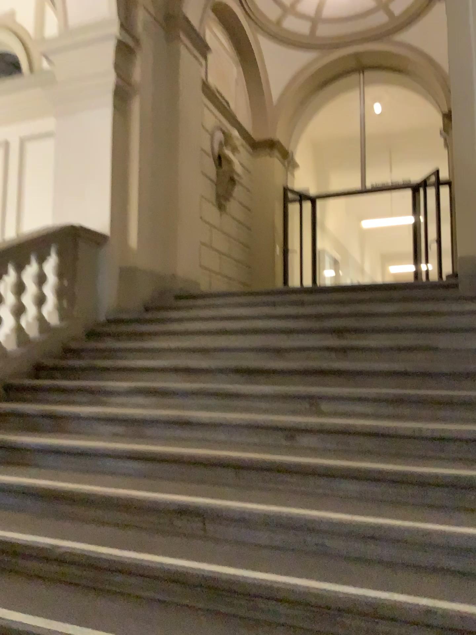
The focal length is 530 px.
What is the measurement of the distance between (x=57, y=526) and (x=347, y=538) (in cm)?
125

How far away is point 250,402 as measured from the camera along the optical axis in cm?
325

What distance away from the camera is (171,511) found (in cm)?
240

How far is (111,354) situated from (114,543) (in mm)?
2226

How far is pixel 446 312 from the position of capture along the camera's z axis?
3889 millimetres

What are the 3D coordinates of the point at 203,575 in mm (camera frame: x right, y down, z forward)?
(-128, 931, 1908)

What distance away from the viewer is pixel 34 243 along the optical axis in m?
4.42

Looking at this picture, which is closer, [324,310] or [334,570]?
[334,570]

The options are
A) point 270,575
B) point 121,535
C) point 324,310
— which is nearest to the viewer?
point 270,575

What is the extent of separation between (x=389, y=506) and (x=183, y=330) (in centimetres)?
269

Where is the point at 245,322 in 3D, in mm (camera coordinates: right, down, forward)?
(53, 56, 4422)

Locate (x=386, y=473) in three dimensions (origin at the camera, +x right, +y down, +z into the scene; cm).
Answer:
(66, 71, 238)

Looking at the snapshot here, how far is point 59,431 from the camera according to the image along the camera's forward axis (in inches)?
124

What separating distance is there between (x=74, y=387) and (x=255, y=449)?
1560 millimetres

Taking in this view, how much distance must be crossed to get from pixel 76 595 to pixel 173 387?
65.9 inches

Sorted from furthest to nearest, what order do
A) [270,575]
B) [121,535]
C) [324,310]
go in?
[324,310]
[121,535]
[270,575]

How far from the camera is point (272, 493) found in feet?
7.81

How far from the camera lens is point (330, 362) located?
11.6 ft

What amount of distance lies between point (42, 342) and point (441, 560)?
3.52 metres

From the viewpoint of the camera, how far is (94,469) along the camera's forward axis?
9.06ft

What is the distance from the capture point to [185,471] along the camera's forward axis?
105 inches
